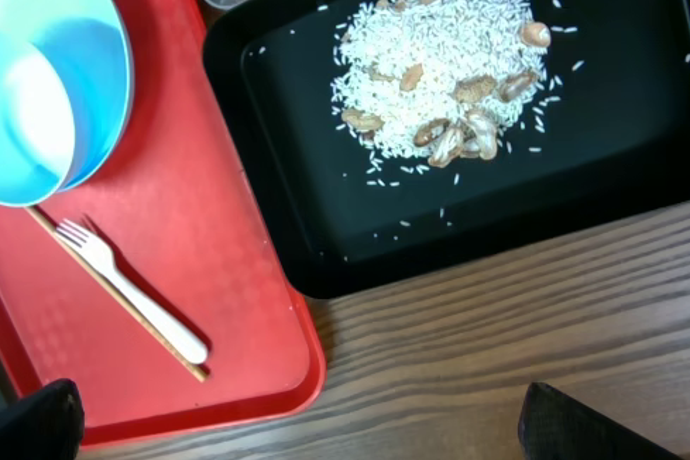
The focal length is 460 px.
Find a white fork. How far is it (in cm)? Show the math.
Position in the image: (76, 237)
Endpoints: (63, 222), (205, 358)
Span in the image = sqrt((205 - 63)^2 + (358 - 222)^2) = 197 px
Real span: about 16.0 cm
Depth = focal length * real span / span in the image = 460 * 16.0 / 197 = 37.4 cm
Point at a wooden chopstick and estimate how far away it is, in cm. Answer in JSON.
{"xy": [117, 295], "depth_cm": 37.4}
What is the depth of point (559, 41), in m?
0.262
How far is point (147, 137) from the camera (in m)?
0.341
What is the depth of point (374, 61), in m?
0.284
